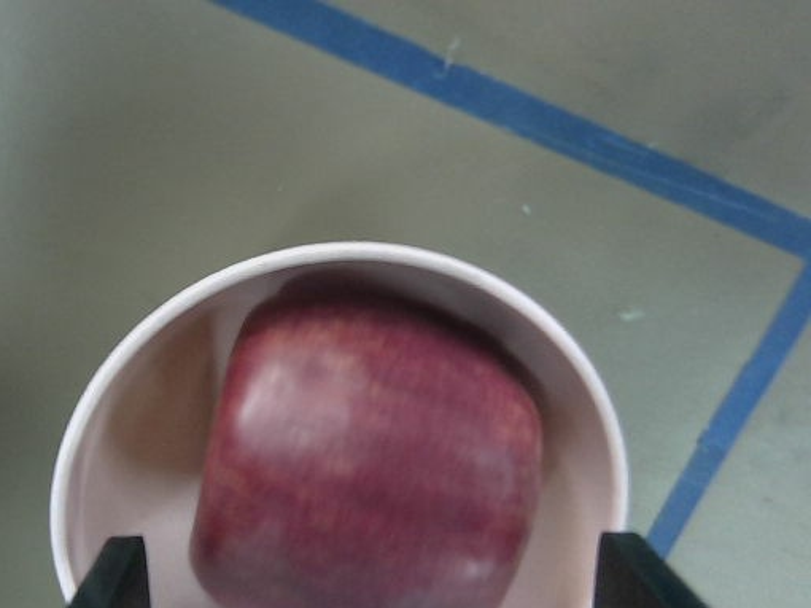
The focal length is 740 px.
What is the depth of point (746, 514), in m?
0.223
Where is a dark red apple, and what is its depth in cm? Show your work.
Position in the image: (371, 489)
Edges: (212, 433), (531, 519)
Size in pixels = sqrt((531 - 212)**2 + (519 - 433)**2) = 330 px
True size ~ 6.5 cm
Distance = focal length * true size / size in pixels = 740 * 6.5 / 330 = 14.6 cm
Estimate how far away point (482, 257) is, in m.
0.195
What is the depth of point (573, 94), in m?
0.184
